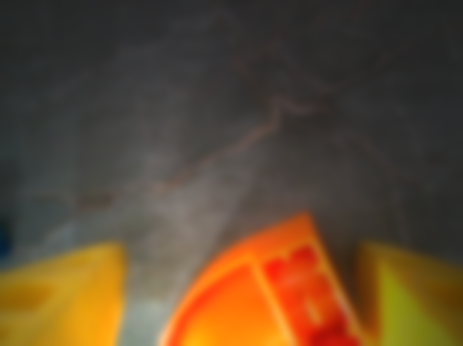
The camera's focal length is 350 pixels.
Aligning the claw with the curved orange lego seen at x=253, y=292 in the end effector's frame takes 0.1 inches right and 0.2 inches down.
